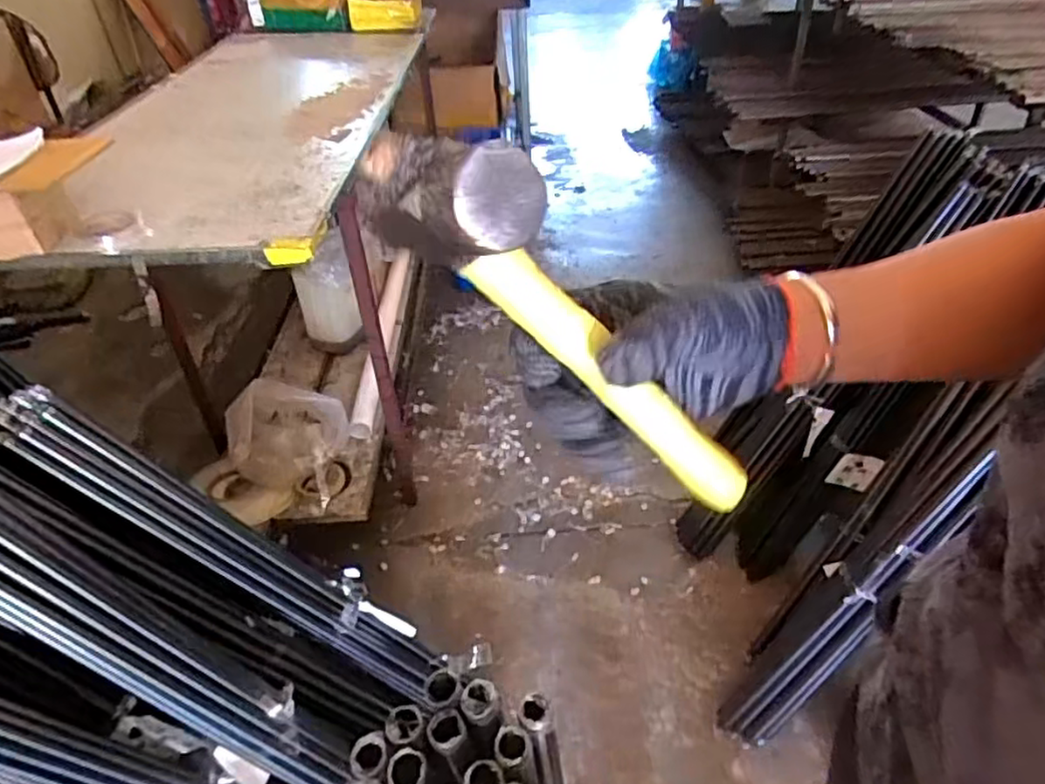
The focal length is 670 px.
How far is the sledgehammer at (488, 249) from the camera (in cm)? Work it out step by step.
Edge pixels: (360, 160), (748, 479)
Actual span parallel to the image plane ~ 22.6 cm
Span in the image = sqrt((748 - 360)**2 + (479 - 160)**2) = 502 px
Distance from the camera = focal length * actual span / span in the image = 670 * 22.6 / 502 = 30.2 cm
